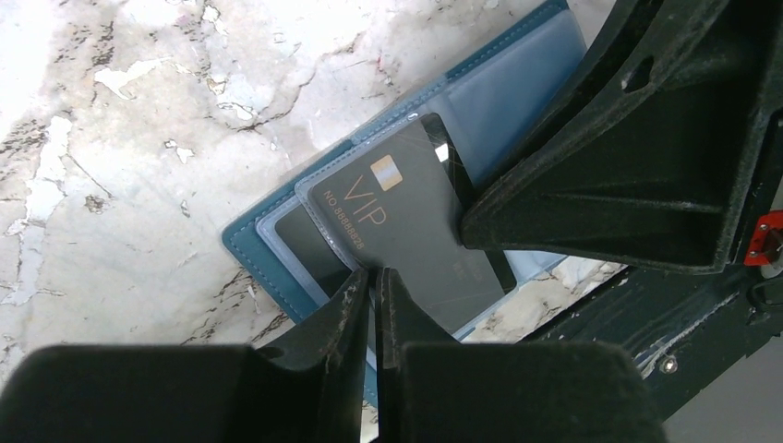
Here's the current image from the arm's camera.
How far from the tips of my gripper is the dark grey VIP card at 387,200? 1.1 inches
